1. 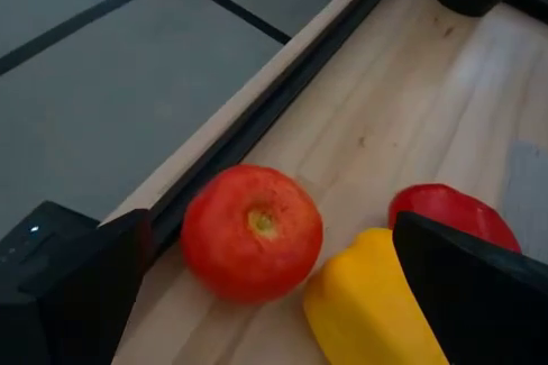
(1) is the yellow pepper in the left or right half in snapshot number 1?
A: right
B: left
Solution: A
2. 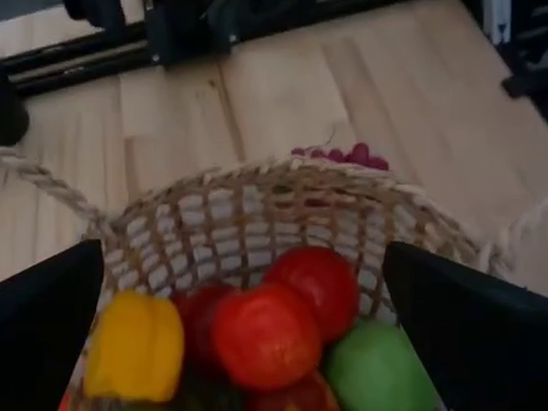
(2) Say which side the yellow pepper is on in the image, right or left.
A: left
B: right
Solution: A
